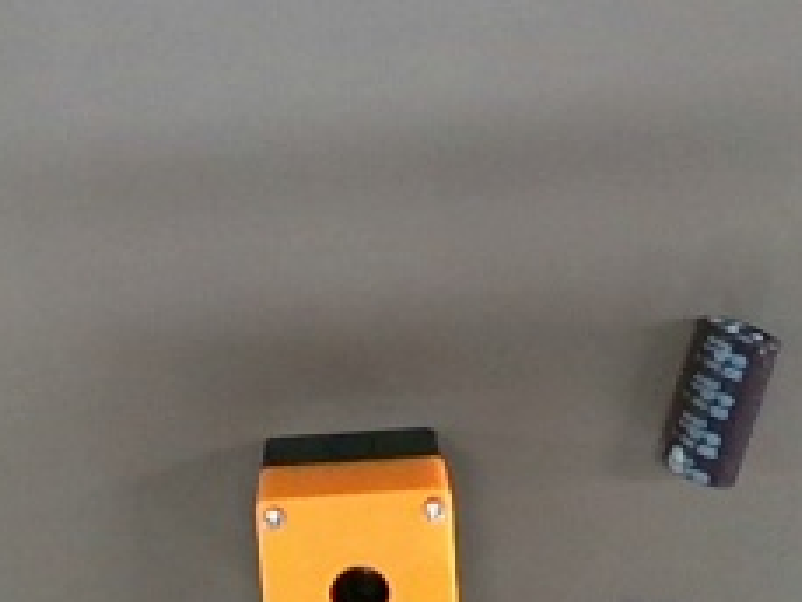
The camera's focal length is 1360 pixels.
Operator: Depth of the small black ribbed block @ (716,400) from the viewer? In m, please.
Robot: Roughly 0.528 meters
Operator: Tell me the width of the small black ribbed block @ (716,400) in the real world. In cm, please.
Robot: Roughly 3.3 centimeters
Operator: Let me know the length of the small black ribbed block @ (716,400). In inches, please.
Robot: Roughly 2.7 inches
